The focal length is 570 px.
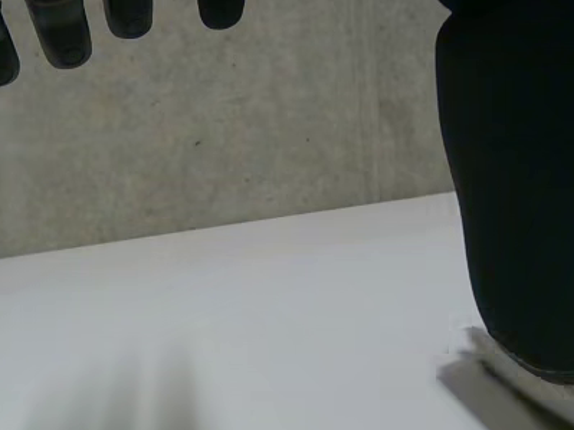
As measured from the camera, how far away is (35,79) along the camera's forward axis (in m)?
0.608

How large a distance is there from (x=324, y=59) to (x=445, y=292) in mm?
349

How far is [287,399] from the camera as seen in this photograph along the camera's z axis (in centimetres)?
28.8

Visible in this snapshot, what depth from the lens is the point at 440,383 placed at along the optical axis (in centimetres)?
29.4

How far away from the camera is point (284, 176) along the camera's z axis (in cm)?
68.4

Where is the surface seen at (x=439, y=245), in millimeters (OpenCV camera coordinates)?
(140, 28, 532)

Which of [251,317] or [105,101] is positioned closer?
[251,317]

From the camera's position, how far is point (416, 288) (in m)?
0.433

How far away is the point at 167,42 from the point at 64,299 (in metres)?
0.313

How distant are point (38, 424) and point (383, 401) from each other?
176 mm

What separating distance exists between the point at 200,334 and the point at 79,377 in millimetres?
85

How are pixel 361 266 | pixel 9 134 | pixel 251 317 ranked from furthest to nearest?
pixel 9 134 > pixel 361 266 > pixel 251 317

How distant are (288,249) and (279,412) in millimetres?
290

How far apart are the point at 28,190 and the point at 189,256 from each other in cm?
21.8

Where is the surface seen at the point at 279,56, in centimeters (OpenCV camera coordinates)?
(-0.9, -18.0, 65.5)

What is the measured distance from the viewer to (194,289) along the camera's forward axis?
46.9cm

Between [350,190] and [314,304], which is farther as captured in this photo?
[350,190]

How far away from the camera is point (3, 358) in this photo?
36.1 centimetres

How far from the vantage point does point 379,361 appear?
1.056 ft

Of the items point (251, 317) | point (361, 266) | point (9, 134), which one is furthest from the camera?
point (9, 134)

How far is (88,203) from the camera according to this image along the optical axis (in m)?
0.645

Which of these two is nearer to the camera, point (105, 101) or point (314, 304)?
point (314, 304)

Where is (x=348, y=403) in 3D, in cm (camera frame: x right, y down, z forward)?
(3.1, 9.4, 28.0)
